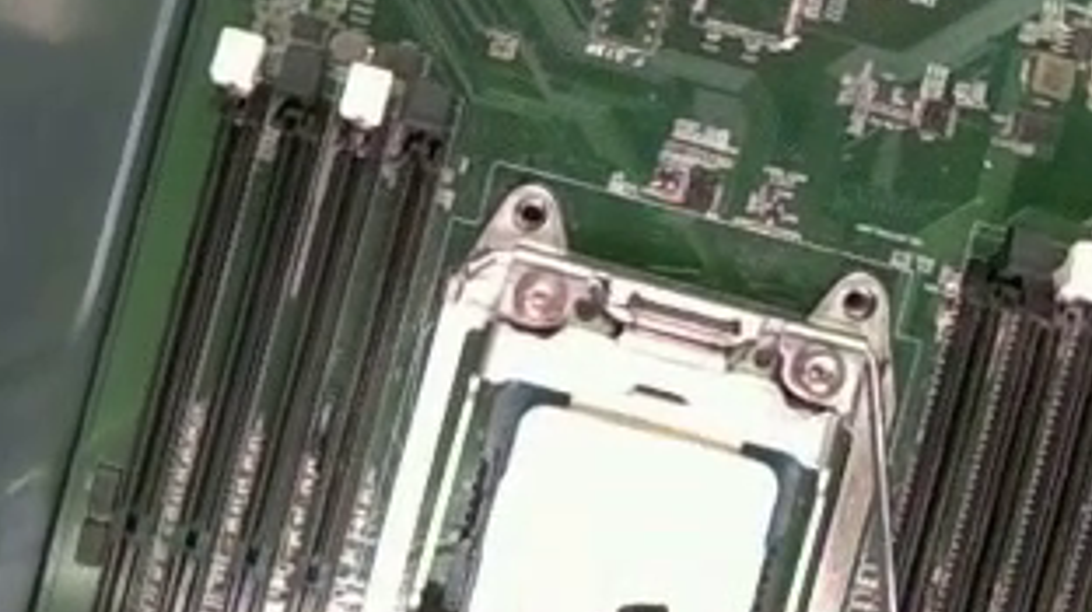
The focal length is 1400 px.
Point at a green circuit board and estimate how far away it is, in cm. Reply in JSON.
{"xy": [761, 110], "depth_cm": 22.9}
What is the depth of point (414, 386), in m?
0.227
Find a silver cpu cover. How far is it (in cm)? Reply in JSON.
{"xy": [628, 442], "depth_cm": 22.0}
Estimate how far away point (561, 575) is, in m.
0.220
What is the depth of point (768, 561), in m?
0.221
